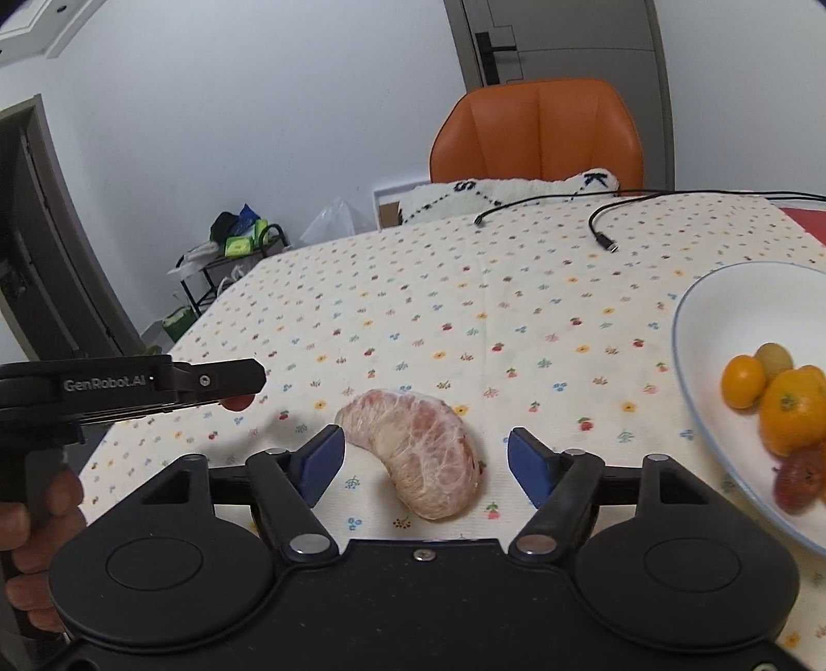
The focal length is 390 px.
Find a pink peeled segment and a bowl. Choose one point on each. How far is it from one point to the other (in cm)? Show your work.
Pink peeled segment: pixel (423, 443), depth: about 16.8 cm
Bowl: pixel (744, 306), depth: about 17.0 cm
Gap in the image plane: about 20.1 cm
Depth gap = 17.0 - 16.8 = 0.2 cm
Total distance = sqrt(gap in the image plane^2 + depth gap^2) = sqrt(20.1^2 + 0.2^2) = 20.1 cm
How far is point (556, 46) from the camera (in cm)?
112.5
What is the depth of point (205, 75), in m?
1.281
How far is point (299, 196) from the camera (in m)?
1.652
